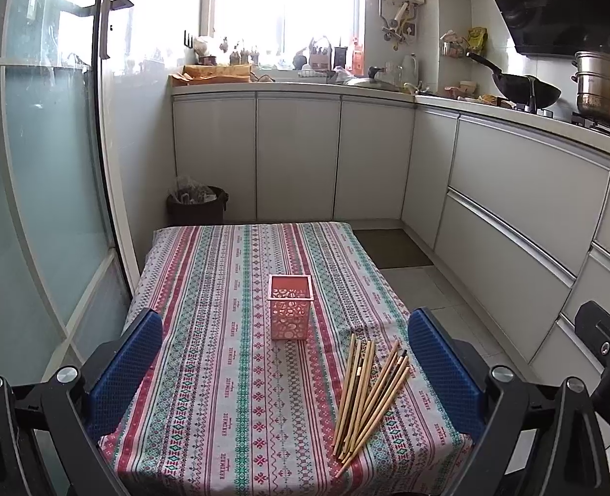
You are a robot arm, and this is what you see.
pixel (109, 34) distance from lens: 363 millimeters
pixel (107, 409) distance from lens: 63 millimeters
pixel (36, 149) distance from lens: 253 millimeters
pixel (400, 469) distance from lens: 330 millimeters
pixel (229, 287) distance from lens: 679 millimeters
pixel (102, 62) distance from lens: 382 millimeters
